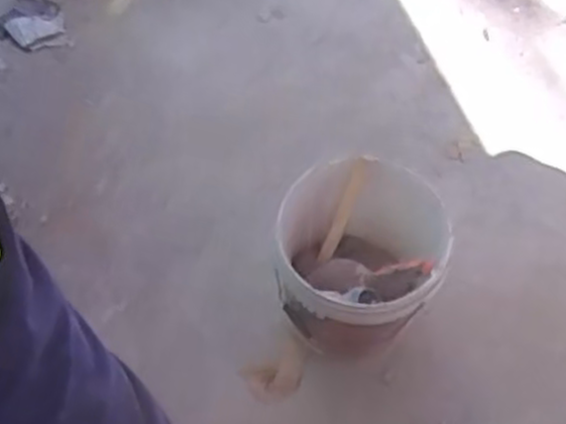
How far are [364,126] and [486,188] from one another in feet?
1.06

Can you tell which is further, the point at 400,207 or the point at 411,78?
the point at 411,78

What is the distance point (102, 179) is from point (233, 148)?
0.31 m

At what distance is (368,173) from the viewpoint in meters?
1.46

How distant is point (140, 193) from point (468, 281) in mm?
731

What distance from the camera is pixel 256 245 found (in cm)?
162.0

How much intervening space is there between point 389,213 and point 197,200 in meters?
0.45

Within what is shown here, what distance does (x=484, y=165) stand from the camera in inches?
70.49

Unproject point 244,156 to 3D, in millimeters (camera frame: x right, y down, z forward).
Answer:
(-89, -129, 1829)

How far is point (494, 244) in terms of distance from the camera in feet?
5.54

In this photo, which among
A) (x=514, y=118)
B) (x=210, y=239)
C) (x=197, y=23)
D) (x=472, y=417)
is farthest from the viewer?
(x=197, y=23)

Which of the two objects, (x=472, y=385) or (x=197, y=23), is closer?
(x=472, y=385)

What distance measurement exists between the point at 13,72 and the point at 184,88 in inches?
16.07

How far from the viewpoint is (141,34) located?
200.2cm

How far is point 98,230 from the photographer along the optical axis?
1.67 meters

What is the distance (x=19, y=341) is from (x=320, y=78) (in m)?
1.57

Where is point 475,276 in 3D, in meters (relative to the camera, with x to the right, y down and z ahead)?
(0.400, 0.135, 1.652)

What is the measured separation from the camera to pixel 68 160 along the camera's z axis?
178.8 centimetres

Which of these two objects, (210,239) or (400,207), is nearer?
(400,207)

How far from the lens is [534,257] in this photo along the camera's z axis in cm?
166.3

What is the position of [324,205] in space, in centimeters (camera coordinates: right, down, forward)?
(8.0, -1.2, 152.3)

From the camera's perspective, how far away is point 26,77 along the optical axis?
1.90 metres

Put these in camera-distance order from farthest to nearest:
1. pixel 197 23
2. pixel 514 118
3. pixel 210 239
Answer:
pixel 197 23 > pixel 514 118 > pixel 210 239
